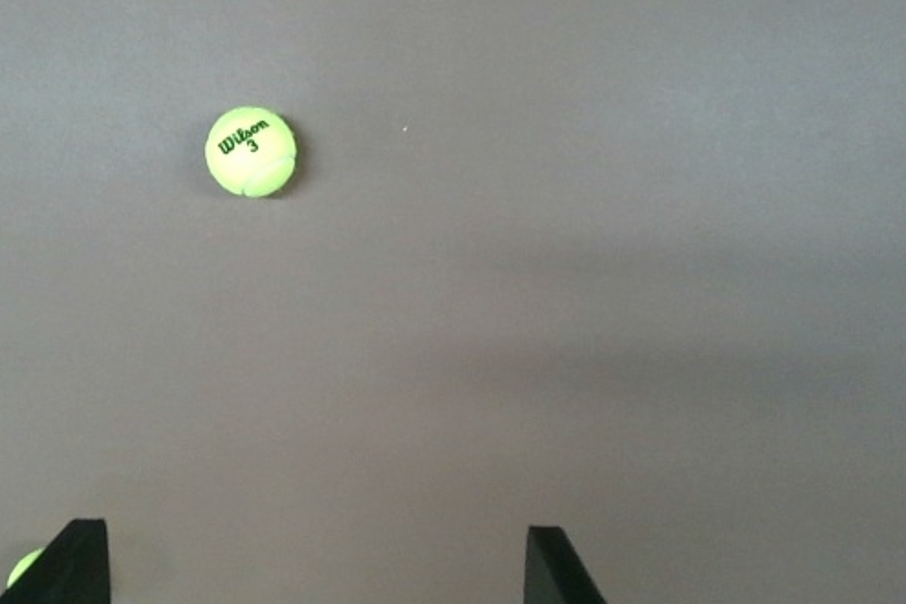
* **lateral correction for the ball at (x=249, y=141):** left
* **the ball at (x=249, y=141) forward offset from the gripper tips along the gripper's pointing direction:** 37.6 centimeters
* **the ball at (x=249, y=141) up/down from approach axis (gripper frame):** up 14.5 centimeters
